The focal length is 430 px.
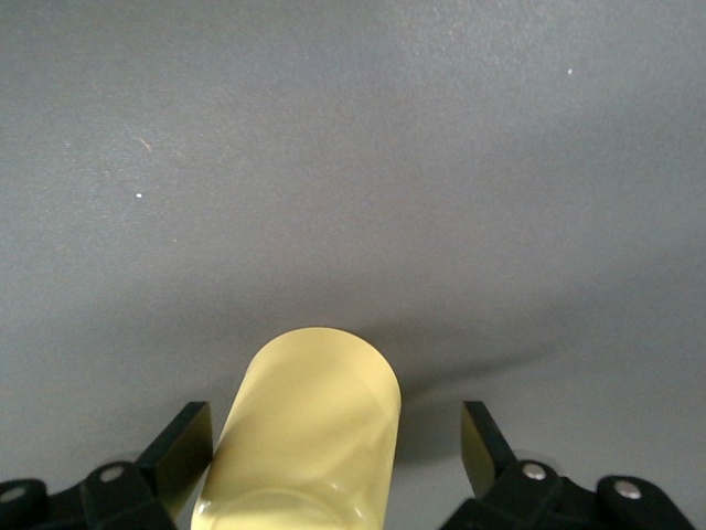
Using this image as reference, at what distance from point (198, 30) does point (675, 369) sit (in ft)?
0.82

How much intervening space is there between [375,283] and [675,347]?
13.8 centimetres

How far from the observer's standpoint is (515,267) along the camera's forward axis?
0.18 meters

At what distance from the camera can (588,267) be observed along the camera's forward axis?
0.18m

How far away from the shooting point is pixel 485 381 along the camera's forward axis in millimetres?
195

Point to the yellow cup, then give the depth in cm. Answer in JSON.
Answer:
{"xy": [303, 436], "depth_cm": 12.1}

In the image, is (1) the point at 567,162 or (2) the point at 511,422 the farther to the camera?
(2) the point at 511,422

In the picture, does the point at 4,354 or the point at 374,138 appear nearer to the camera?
the point at 374,138

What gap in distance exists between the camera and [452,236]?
18.1cm

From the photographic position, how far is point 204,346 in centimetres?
19.4

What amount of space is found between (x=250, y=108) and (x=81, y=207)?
0.09 metres

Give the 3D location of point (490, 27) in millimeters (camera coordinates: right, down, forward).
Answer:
(51, -92, 162)

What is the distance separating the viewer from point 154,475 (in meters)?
0.11

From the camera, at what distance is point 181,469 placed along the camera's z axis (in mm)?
127

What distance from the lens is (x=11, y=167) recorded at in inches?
7.03

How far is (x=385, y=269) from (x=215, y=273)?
74 mm

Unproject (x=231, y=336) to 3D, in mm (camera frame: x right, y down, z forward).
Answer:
(-56, 31, 193)

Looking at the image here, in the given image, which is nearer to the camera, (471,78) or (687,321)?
(471,78)
